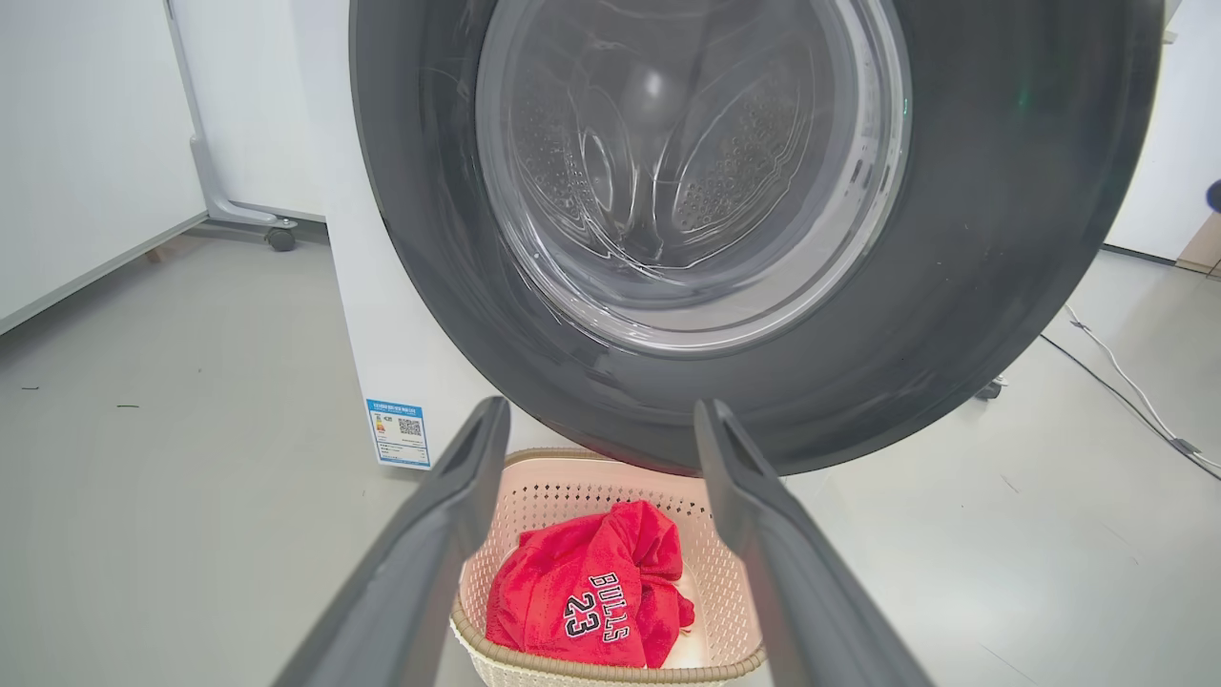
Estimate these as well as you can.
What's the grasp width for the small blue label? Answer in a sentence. Edge to edge, the small blue label spans 61 mm.
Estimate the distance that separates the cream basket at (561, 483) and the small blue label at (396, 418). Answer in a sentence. The distance from the cream basket at (561, 483) to the small blue label at (396, 418) is 203 mm.
